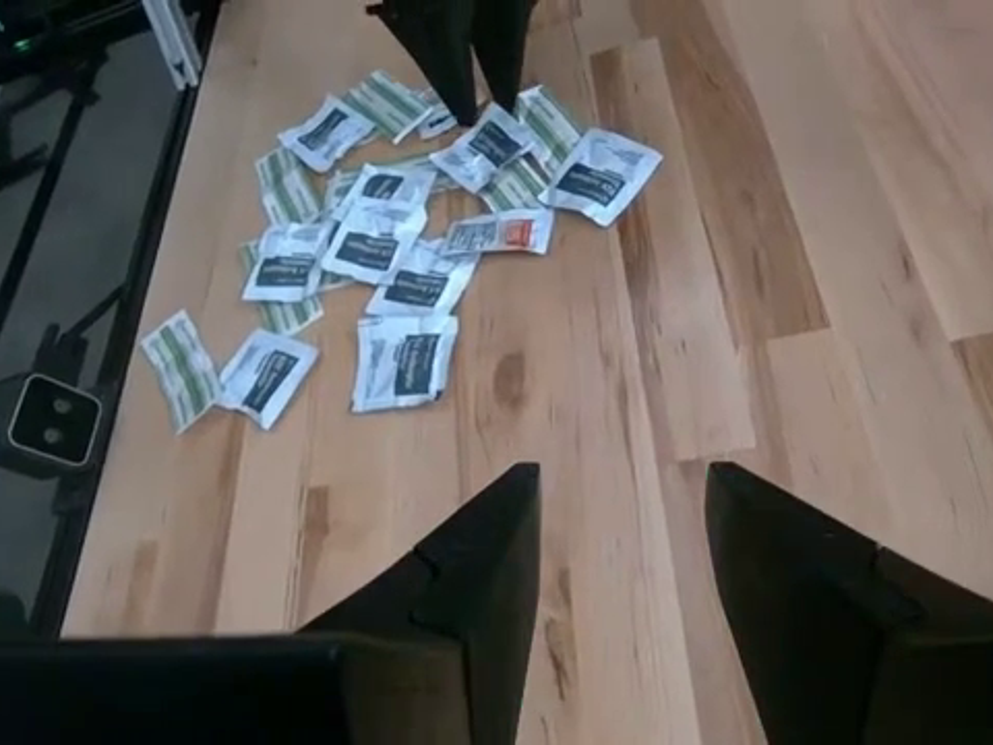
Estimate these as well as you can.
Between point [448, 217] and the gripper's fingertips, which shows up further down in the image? the gripper's fingertips
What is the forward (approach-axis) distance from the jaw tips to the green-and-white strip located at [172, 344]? 11.4 in
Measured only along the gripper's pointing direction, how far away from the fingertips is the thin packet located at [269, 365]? 10.2 in
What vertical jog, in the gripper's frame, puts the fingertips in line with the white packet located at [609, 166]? up by 1.2 in
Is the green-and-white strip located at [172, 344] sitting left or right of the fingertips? left
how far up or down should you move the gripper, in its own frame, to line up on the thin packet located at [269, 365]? down by 2.9 in
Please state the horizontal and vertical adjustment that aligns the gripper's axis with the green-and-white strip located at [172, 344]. left by 10.0 in / down by 2.9 in
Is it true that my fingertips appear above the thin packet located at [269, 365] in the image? no
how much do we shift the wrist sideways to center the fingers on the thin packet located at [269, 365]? left by 7.1 in
